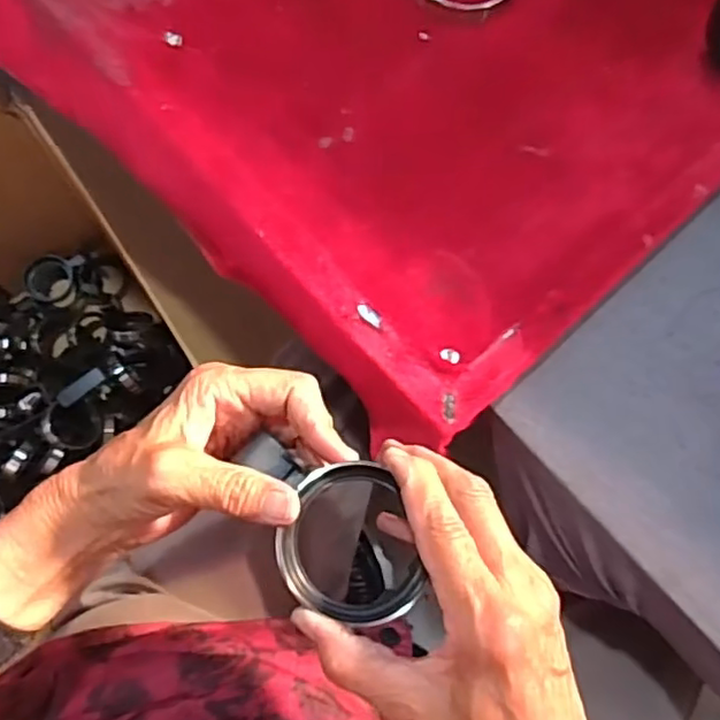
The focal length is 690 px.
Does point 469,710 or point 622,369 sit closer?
point 469,710

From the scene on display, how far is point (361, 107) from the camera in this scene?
40.4 cm

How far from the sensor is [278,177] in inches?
15.27

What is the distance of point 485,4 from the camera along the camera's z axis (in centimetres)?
42.2

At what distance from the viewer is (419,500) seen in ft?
0.93

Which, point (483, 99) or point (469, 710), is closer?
point (469, 710)

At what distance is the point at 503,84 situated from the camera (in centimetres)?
41.5

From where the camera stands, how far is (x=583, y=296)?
1.280 ft

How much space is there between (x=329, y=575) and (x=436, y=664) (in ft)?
0.84

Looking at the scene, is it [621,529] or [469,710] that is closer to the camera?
[469,710]

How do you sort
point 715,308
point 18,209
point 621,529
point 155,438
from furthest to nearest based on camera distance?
1. point 18,209
2. point 715,308
3. point 621,529
4. point 155,438

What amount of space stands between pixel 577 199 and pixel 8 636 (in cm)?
37.7

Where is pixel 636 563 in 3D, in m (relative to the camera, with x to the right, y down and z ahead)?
(0.150, 0.111, 0.369)

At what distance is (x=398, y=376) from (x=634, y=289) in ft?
0.50

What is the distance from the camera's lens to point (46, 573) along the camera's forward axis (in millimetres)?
321

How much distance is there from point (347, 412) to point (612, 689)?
28.8 centimetres

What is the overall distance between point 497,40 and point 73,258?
0.83 m

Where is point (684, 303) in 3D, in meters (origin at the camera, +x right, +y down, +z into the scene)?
(0.190, -0.032, 0.406)

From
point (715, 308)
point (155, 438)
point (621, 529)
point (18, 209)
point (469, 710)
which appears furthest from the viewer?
point (18, 209)

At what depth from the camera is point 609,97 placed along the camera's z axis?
16.71 inches

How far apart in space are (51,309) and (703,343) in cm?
97.4

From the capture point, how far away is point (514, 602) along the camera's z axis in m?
0.26

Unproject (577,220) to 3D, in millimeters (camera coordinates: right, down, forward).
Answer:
(125, -79, 401)
